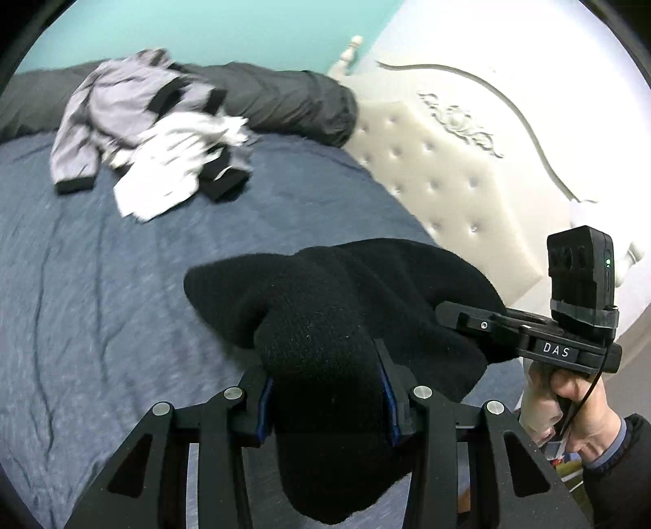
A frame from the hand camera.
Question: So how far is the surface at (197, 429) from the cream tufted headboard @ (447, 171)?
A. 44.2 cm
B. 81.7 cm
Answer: B.

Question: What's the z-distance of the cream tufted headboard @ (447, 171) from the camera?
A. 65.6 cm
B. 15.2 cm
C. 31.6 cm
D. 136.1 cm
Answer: A.

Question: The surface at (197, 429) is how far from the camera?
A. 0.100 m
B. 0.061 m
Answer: B.

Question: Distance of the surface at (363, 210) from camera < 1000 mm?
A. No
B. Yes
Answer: B.

